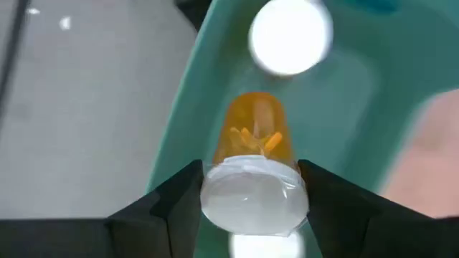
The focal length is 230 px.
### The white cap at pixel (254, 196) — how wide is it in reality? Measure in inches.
About 1.6 inches, judging by the image.

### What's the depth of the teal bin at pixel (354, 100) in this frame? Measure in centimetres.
Its depth is about 19.3 centimetres.

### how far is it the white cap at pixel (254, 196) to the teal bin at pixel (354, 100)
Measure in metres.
Looks like 0.152 metres.

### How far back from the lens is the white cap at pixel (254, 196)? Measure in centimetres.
Looks like 8.6 centimetres.

